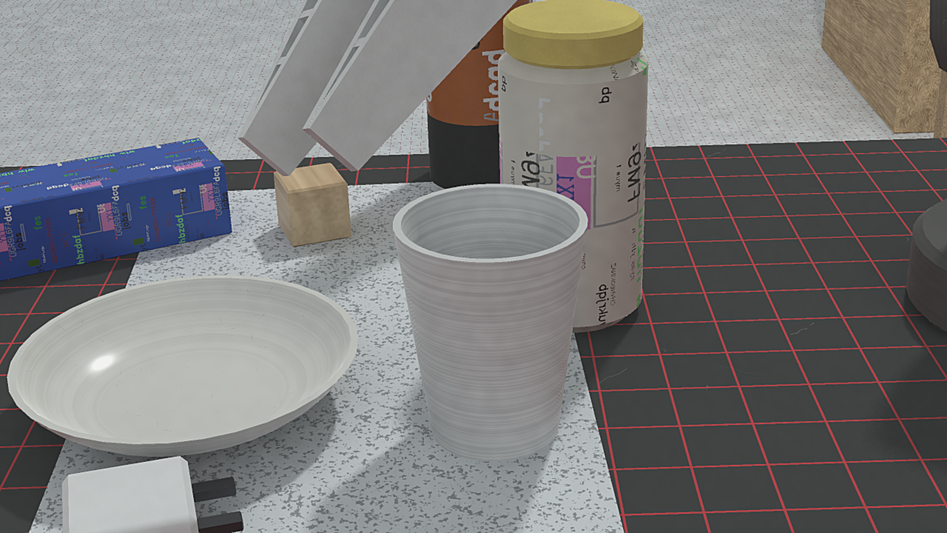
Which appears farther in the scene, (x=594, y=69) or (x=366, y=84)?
(x=594, y=69)

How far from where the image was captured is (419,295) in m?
0.501

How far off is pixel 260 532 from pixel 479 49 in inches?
12.96

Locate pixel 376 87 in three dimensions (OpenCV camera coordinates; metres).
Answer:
(-0.018, -0.033, 0.257)

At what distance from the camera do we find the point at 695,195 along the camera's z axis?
75.8cm

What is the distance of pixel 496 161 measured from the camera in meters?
0.761

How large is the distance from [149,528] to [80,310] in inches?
6.55

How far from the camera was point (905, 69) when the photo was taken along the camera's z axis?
3293 mm

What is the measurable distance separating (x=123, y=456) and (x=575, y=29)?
9.72 inches

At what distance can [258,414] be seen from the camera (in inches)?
21.86

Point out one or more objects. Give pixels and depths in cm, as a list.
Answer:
- jar (581, 135): 57.2 cm
- cup (492, 312): 49.0 cm

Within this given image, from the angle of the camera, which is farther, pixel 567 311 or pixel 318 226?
pixel 318 226

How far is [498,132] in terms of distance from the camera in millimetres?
754

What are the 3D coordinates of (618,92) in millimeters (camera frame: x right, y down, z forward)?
(60, -71, 569)

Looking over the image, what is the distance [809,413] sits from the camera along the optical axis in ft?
1.815

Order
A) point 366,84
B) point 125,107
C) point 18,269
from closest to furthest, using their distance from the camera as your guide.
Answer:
point 366,84
point 18,269
point 125,107

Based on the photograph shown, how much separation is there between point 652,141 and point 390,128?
3.146m

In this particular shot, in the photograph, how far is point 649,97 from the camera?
3662 mm
